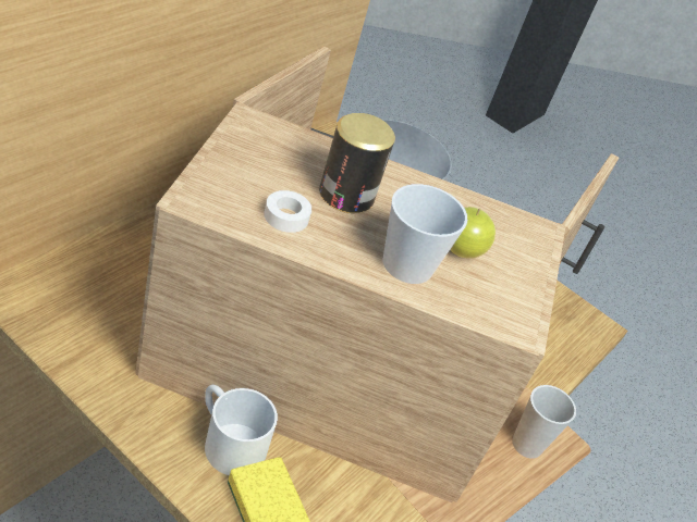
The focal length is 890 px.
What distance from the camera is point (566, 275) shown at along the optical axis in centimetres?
279.9

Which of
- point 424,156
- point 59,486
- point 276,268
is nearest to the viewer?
point 276,268

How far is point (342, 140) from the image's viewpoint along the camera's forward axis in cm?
107.9

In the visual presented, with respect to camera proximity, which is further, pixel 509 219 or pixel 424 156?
pixel 424 156

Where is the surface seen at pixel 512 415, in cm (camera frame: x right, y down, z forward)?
(25.6, 24.3, 139.7)

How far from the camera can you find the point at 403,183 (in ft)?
4.00

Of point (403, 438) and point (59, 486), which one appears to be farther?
point (59, 486)

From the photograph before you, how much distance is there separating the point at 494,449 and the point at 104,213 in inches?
28.77

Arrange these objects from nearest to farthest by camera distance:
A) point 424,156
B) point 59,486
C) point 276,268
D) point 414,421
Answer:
point 276,268 → point 414,421 → point 424,156 → point 59,486

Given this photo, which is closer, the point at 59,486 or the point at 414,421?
the point at 414,421

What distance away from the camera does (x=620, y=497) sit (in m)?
2.22

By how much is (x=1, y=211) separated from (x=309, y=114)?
20.30 inches

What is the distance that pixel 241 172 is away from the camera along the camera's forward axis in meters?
1.15

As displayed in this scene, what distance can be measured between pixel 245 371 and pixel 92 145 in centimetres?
43.1

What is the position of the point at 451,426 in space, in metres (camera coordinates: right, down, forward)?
(0.133, 0.215, 1.156)

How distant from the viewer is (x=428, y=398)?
1.14 meters

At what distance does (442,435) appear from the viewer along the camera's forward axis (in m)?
1.17

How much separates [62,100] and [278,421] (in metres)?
0.54

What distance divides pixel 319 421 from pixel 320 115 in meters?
0.79

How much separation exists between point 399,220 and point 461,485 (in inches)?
16.64

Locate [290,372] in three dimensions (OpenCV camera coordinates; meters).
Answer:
(-0.077, 0.147, 1.180)

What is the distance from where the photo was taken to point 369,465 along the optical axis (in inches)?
49.38

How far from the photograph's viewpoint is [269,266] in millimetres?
1072
